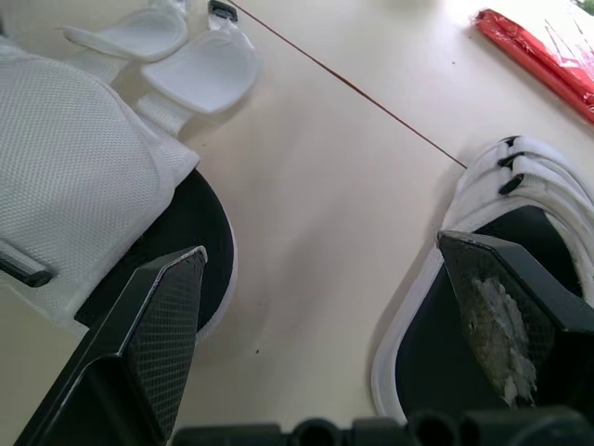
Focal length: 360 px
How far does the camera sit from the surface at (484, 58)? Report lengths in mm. 383 mm.
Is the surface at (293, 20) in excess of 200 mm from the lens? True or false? True.
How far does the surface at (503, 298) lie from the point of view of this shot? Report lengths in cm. 7.1 cm.
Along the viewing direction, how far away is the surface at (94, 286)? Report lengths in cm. 12.5 cm.
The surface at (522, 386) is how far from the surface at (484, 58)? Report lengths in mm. 414 mm.
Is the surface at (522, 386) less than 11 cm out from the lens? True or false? True.
